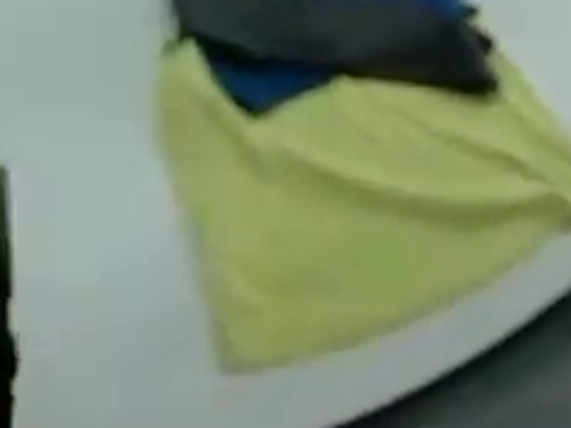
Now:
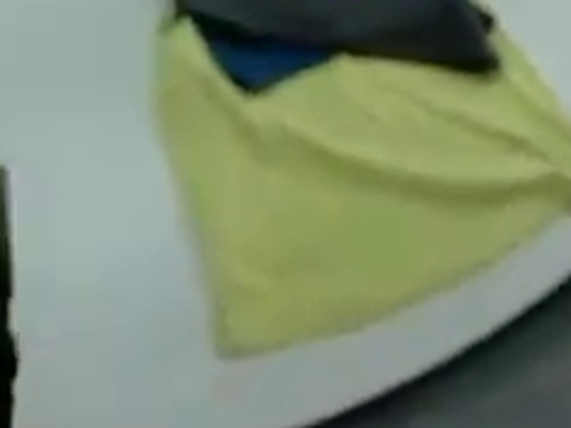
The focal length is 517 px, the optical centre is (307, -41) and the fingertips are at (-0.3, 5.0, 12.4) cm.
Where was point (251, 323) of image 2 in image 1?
[251, 339]
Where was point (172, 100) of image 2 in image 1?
[174, 119]
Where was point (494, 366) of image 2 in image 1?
[495, 378]
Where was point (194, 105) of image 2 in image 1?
[196, 126]
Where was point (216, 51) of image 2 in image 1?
[219, 74]
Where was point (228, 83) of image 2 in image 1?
[231, 105]
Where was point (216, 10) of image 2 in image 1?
[219, 33]
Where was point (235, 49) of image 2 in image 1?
[238, 71]
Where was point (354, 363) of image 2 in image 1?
[354, 377]
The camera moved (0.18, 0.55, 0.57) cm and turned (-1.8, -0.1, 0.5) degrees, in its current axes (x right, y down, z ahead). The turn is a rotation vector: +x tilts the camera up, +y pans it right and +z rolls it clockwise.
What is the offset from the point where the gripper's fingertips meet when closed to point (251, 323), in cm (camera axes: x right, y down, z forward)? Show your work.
Match in image 1: (251, 339)
Lens distortion: too large to triangulate
Depth ~ 22.8 cm
Right of the camera ~ -3.0 cm
Down from the camera ~ 19.8 cm
Offset = (right, down, depth) - fingertips = (-3.0, 19.8, 22.8) - (-0.3, 5.0, 12.4) = (-2.7, 14.8, 10.4) cm
Would the fingertips close on that exact spot? no
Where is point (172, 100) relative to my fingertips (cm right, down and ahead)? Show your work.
Match in image 1: (174, 119)
Lens distortion: too large to triangulate
Depth ~ 32.6 cm
Right of the camera ~ -8.9 cm
Down from the camera ~ 9.4 cm
Offset = (right, down, depth) - fingertips = (-8.9, 9.4, 32.6) - (-0.3, 5.0, 12.4) = (-8.6, 4.4, 20.2) cm
Would the fingertips close on that exact spot? no
